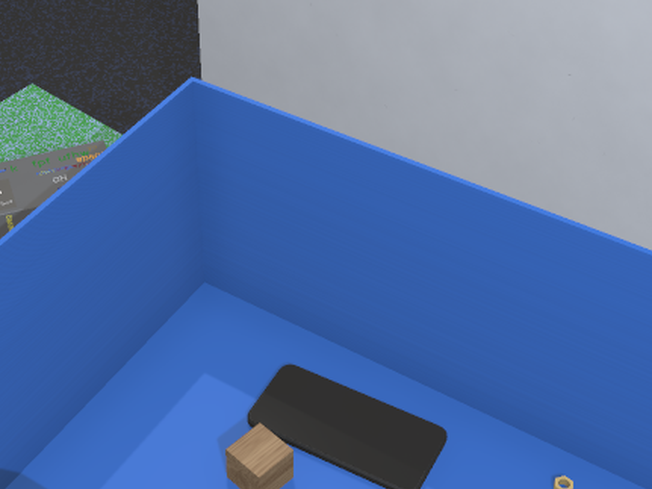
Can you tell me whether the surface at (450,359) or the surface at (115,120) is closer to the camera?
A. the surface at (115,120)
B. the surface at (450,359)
B
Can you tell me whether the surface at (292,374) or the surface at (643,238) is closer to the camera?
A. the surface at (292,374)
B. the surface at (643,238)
A
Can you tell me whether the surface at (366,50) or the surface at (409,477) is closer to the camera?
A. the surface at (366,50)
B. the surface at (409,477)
B
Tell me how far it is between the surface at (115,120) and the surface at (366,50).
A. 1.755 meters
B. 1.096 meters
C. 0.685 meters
B
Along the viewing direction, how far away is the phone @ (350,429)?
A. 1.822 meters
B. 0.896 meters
B
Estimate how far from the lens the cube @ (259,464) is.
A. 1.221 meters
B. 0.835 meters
B
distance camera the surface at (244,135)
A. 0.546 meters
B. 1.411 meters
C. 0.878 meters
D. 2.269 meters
C
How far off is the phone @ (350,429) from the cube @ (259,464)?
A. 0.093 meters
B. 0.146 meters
A
